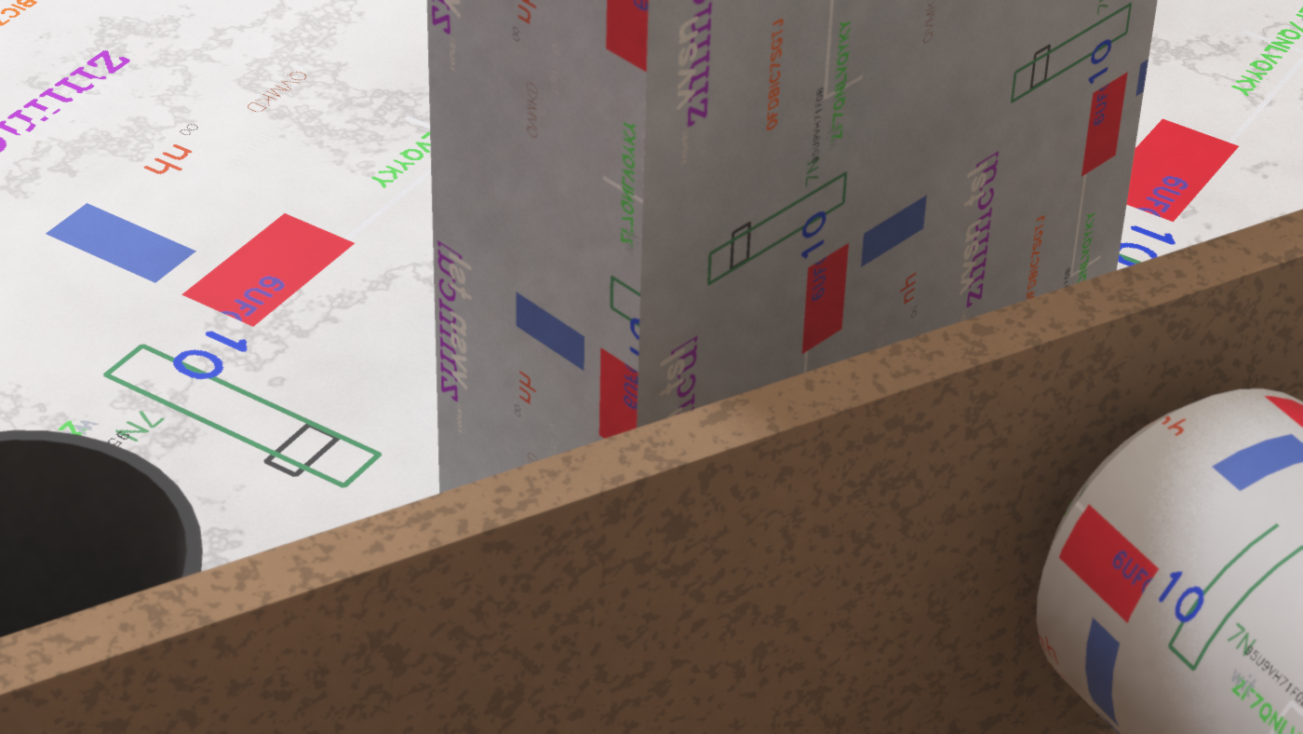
- For my depth test, please say which of the spot at pixel (1103, 727) and the spot at pixel (359, 659) is the farther object.
= spot at pixel (1103, 727)
- Determine whether the spot at pixel (216, 520) or the spot at pixel (609, 70) is closer to the camera.
= spot at pixel (609, 70)
- is the spot at pixel (316, 77) behind the spot at pixel (449, 102) depth-wise
(Y/N)
= Y
- Compute the depth of the spot at pixel (809, 196) in camera coordinates. I need it in m.
= 0.650
